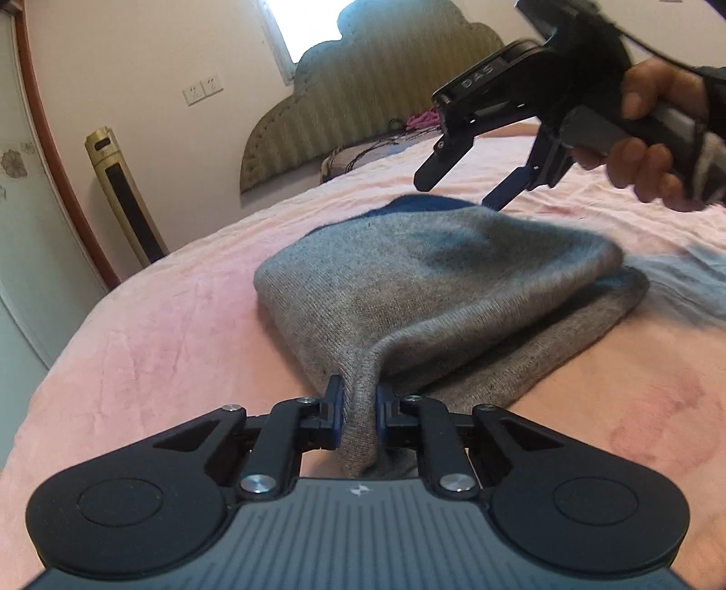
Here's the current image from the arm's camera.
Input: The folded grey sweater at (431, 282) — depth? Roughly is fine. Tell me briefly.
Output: The distance between the lens and the folded grey sweater at (431, 282) is 7 inches.
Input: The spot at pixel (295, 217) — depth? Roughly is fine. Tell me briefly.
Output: The distance between the lens and the spot at pixel (295, 217) is 22 inches.
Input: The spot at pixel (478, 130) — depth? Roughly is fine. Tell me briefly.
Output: The distance between the lens and the spot at pixel (478, 130) is 7 inches.
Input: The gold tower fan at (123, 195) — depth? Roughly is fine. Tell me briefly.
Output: The distance between the lens and the gold tower fan at (123, 195) is 43 inches.
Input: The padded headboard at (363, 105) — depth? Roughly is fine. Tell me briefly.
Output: The distance between the lens and the padded headboard at (363, 105) is 54 inches.
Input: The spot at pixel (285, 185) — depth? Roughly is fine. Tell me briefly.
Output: The distance between the lens and the spot at pixel (285, 185) is 57 inches.
